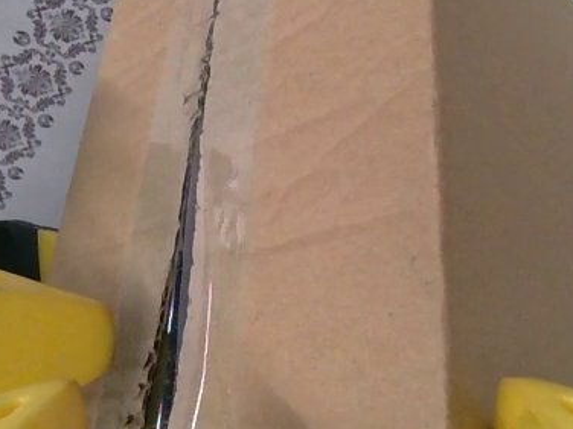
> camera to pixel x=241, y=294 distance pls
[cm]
It's roughly 12.2 centimeters from the lens.
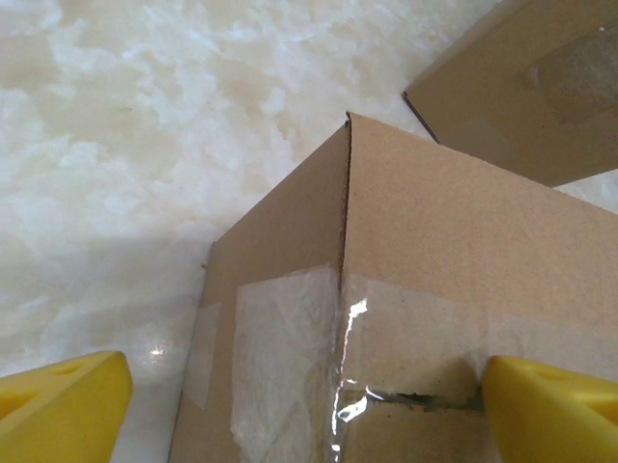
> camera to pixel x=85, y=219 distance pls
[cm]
It's roughly 21.0 centimeters from the lens.
